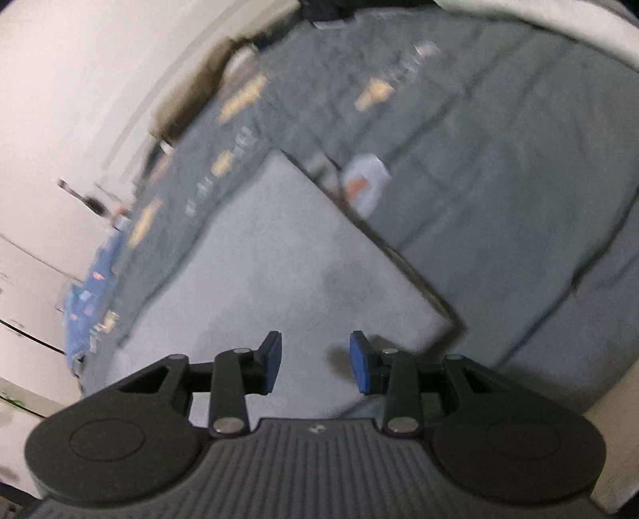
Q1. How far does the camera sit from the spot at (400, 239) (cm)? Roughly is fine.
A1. Depth: 20 centimeters.

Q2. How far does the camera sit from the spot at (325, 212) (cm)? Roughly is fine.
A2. Depth: 22 centimeters.

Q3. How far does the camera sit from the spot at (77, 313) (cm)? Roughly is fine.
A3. Depth: 97 centimeters.

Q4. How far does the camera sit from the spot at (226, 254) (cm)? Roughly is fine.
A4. Depth: 31 centimeters.

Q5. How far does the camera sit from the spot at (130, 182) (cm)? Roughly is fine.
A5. Depth: 170 centimeters.

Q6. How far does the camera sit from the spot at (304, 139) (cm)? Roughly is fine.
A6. Depth: 36 centimeters.

